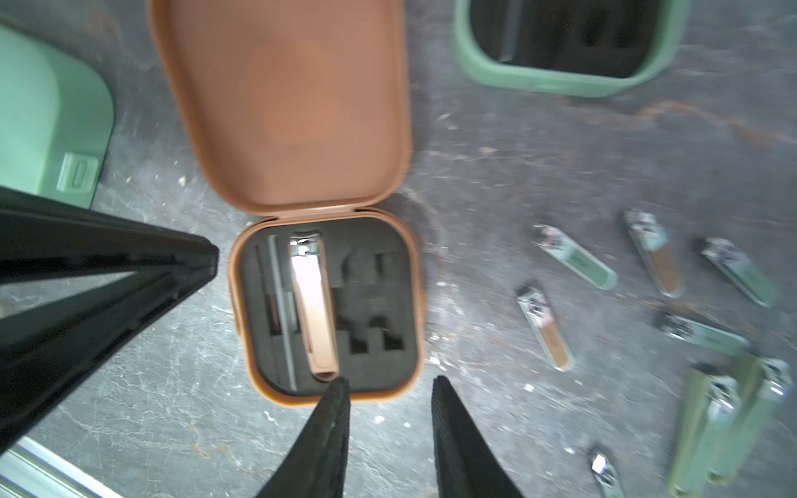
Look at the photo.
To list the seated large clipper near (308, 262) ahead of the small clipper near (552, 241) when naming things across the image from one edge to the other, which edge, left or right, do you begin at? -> left
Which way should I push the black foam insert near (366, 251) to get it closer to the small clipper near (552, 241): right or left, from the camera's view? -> right
